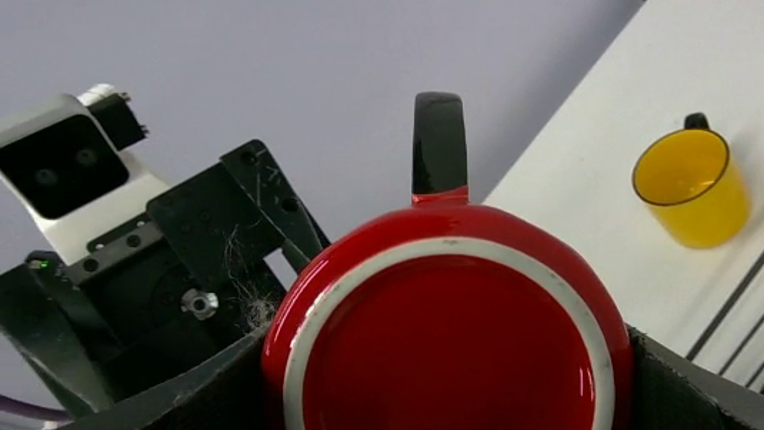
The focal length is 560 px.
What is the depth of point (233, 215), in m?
0.246
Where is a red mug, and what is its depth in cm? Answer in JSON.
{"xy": [449, 350], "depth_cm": 11.3}
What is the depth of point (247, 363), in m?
0.119
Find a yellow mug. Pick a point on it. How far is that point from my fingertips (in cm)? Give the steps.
Where the fingertips would meet: pixel (446, 338), depth ≈ 14.9 cm
Yellow mug: pixel (687, 179), depth ≈ 57.0 cm
Forward = object depth − fingertip depth = 57.0 − 14.9 = 42.1 cm
Right of the fingertips ≈ 24.1 cm
Down from the fingertips ≈ -10.3 cm
Straight-line distance = √(forward² + right² + down²) = √(42.1² + 24.1² + (-10.3)²) = 49.6 cm
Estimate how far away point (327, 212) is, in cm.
76.2
